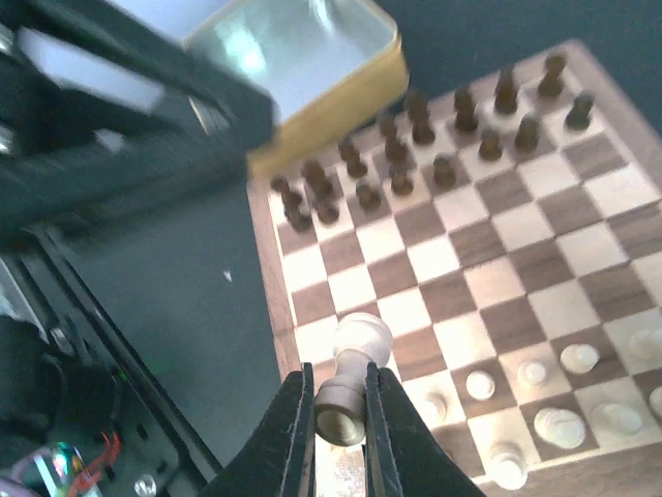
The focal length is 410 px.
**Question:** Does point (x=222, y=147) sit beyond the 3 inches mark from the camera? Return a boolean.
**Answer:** True

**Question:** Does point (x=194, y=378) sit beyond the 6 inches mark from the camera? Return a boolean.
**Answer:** True

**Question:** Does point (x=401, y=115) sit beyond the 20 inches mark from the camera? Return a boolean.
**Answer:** False

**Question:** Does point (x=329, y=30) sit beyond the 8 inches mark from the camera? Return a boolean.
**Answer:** True

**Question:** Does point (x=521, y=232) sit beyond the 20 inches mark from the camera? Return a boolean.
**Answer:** False

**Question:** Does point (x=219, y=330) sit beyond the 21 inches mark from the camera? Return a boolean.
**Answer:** False

